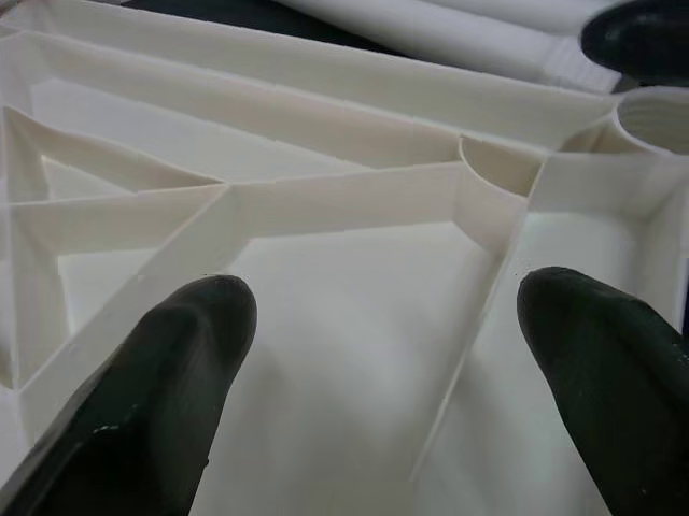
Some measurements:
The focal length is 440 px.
Need depth of the point at x=487, y=456 from the camera. (in cm)

11.4 cm

Which is closest to the camera between the point at x=215, y=253 and the point at x=129, y=92?

the point at x=215, y=253

distance from the point at x=226, y=283 to the point at x=487, y=456 (cm)?

8.0 cm

How far away does the point at x=244, y=249 sit from the point where this was shot (cm)?

18.2 cm

Along the viewing direction, how far away is the point at x=640, y=315 (cm)?

7.0 cm

How far is the point at x=226, y=283 from where the picture was taken (cm)?

9.4 cm

